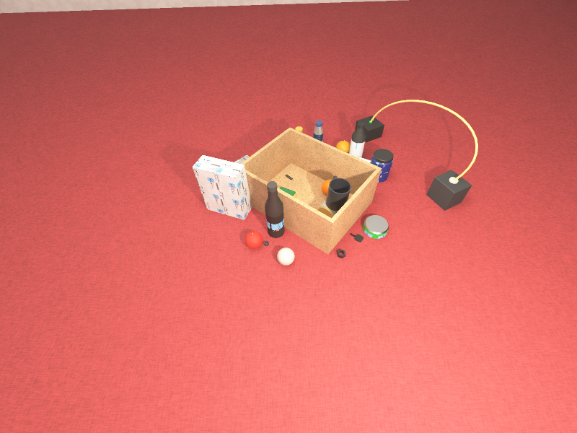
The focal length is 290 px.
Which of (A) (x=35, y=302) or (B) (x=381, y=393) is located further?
(A) (x=35, y=302)

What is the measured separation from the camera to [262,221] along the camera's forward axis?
3.550 feet

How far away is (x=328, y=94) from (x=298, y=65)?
1.352 ft

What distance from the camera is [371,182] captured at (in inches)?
38.94

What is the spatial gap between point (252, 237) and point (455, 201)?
0.751 meters

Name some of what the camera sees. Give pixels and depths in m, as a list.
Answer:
- jar [383,162]: 1.115 m
- box [223,186]: 0.981 m
- ball [285,256]: 0.924 m
- bottle [358,140]: 1.183 m

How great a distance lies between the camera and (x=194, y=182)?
1224 millimetres

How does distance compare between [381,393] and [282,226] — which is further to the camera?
[282,226]

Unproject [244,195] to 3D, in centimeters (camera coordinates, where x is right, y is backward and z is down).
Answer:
(-15.3, -103.3, -7.2)

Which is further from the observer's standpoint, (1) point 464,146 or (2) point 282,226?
(1) point 464,146

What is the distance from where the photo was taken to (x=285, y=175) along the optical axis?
48.54 inches

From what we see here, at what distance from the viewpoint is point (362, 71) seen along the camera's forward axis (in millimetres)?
1827

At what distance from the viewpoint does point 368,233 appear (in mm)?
1014

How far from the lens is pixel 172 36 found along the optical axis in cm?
226.3

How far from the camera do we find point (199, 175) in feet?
3.220

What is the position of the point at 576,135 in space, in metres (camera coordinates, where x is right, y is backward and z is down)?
(1.338, -1.369, -0.377)

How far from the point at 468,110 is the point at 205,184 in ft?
4.540

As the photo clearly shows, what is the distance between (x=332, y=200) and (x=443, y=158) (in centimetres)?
64.5
